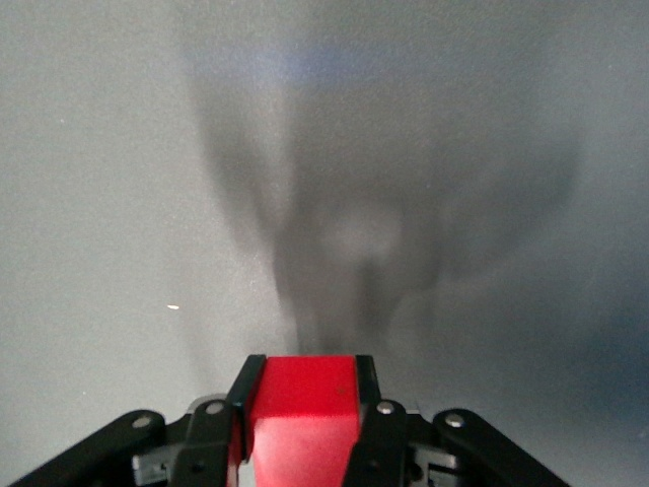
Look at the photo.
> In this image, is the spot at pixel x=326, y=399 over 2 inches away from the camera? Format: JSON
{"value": true}
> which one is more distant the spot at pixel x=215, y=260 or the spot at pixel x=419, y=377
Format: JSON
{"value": "spot at pixel x=419, y=377"}
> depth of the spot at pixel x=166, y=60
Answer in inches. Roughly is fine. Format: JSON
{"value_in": 5}
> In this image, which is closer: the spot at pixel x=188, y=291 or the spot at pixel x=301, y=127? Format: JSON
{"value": "spot at pixel x=301, y=127"}
